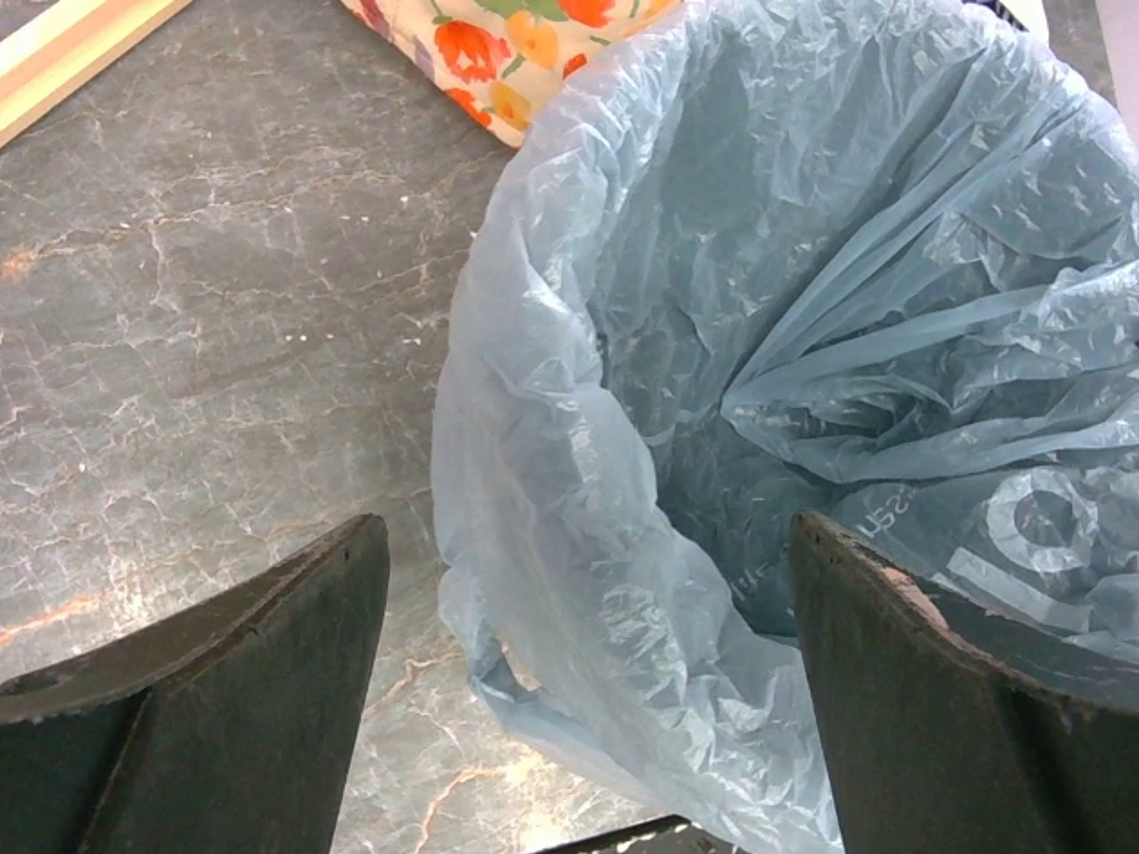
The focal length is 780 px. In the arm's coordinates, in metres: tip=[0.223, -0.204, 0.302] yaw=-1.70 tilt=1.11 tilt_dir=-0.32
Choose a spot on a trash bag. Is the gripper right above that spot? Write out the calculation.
Trash bag: at (824, 269)
Where the gripper would land: (543, 541)
Offset right in the picture ≈ 0.147 m
Offset up in the picture ≈ 0.119 m
Picture right, in the arm's axes = (cos(yaw), sin(yaw)) = (cos(-1.70), sin(-1.70)) = (-0.129, -0.992)
Picture up, in the arm's axes = (-sin(yaw), cos(yaw)) = (0.992, -0.129)
Move = offset right × picture right + offset up × picture up = 0.147 × (-0.129, -0.992) + 0.119 × (0.992, -0.129) = (0.099, -0.161) m
Target = tip + move = (0.223, -0.204) + (0.099, -0.161) = (0.322, -0.365) m
Distance to move = √(0.099² + (-0.161)²) = 0.189 m
Lined up (within 0.02 m)? 0.189 ≥ 0.02, so no
